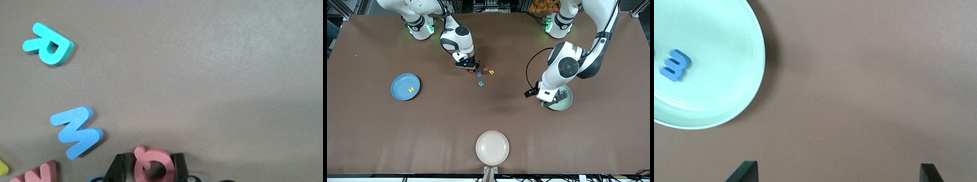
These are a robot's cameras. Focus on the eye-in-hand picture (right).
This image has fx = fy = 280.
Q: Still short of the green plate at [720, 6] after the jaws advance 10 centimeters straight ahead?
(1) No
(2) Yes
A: 2
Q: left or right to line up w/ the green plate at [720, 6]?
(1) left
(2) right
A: 1
